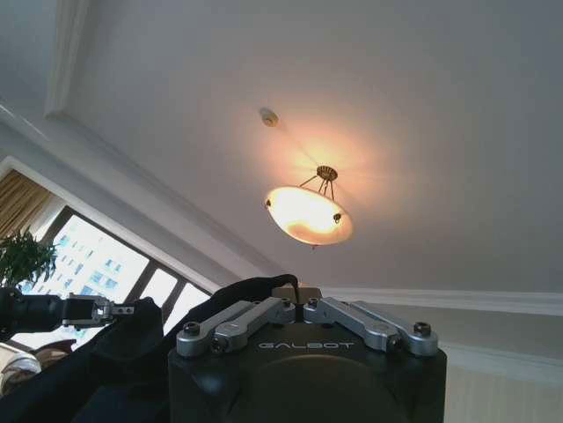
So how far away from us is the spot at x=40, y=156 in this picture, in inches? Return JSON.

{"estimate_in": 117.6}

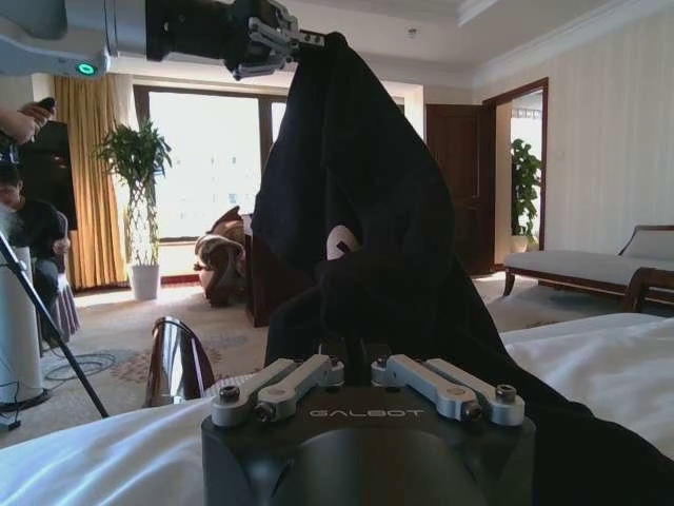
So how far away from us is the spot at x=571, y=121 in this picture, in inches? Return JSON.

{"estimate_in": 149.0}

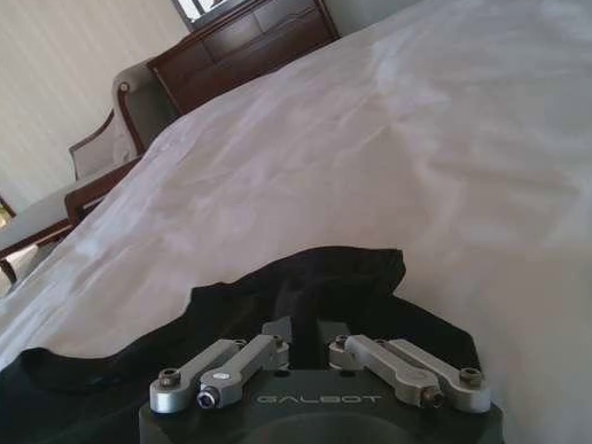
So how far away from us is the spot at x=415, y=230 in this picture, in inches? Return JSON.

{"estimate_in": 12.8}

